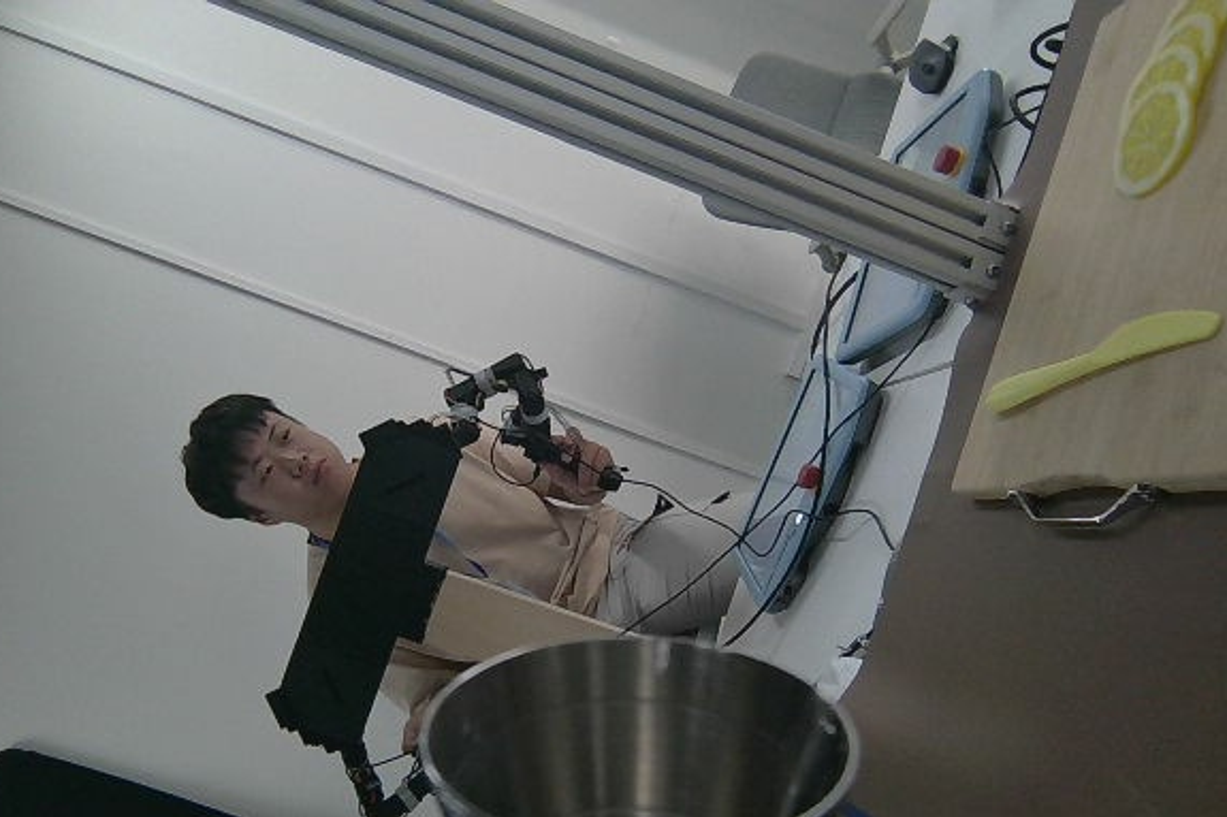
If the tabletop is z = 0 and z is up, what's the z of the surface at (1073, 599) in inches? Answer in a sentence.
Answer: Measured up from the tabletop, the surface at (1073, 599) is at 0.0 inches.
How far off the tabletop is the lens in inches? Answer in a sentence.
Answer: The lens's height over the tabletop is 12.6 inches.
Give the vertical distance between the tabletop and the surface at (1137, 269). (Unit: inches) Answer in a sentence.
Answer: Relative to the tabletop, the height of the surface at (1137, 269) is 0.7 inches.
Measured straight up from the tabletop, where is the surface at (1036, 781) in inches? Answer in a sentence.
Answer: Measured up from the tabletop, the surface at (1036, 781) is at 0.0 inches.
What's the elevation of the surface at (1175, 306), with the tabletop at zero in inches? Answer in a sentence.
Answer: Relative to the tabletop, the height of the surface at (1175, 306) is 0.7 inches.
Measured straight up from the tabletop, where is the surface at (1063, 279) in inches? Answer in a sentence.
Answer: Measured up from the tabletop, the surface at (1063, 279) is at 0.7 inches.
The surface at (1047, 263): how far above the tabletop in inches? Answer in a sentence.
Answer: Measured up from the tabletop, the surface at (1047, 263) is at 0.6 inches.
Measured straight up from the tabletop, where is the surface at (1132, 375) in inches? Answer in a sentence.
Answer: The surface at (1132, 375) is 0.7 inches above the tabletop.
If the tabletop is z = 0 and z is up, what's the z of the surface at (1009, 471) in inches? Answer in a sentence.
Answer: The surface at (1009, 471) is 0.7 inches above the tabletop.
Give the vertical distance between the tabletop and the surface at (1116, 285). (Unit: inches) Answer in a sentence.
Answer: Relative to the tabletop, the height of the surface at (1116, 285) is 0.7 inches.
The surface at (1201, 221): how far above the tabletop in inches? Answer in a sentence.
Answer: Measured up from the tabletop, the surface at (1201, 221) is at 0.7 inches.
